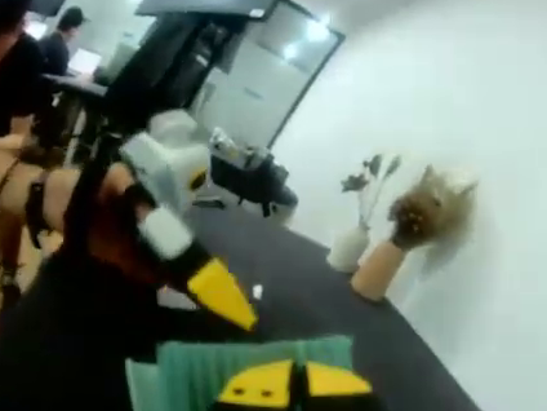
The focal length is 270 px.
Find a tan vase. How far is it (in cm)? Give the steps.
Position in the image: (377, 270)
Edge pixels: (364, 261), (391, 279)
Size in pixels = √((391 − 364)² + (279 − 261)²) = 32 px
Real size ≈ 7.5 cm
Distance from the camera = focal length × real size ÷ size in pixels = 270 × 7.5 ÷ 32 = 63.3 cm
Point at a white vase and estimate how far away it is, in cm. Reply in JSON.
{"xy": [348, 247], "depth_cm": 67.7}
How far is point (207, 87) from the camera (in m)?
2.159
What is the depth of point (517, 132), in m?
0.493
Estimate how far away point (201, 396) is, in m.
0.102
